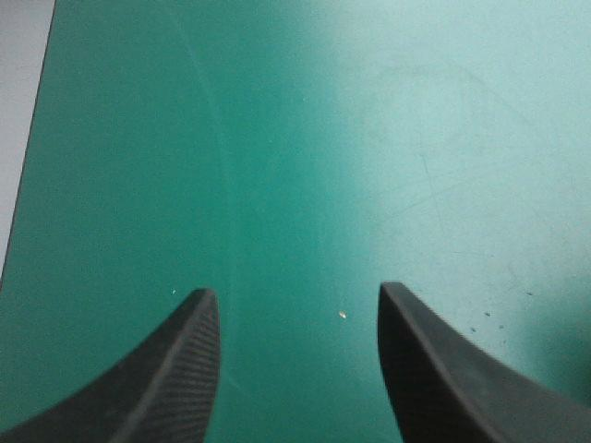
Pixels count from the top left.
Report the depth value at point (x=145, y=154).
40.6 cm
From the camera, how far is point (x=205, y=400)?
10.4 cm
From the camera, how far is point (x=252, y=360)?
31.6 cm
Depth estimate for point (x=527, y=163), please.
33.3 cm
